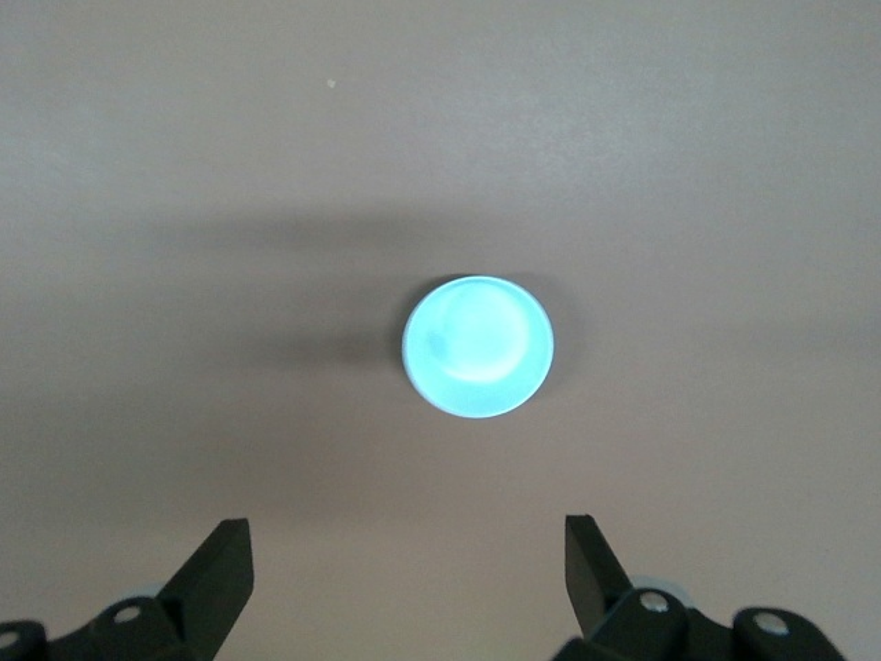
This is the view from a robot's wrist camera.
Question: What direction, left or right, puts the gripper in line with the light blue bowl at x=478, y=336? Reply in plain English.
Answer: Confirmed: right.

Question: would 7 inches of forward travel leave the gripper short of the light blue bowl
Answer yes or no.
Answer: yes

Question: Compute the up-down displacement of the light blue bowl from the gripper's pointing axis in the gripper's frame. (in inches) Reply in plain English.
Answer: You need 0.8 inches up.

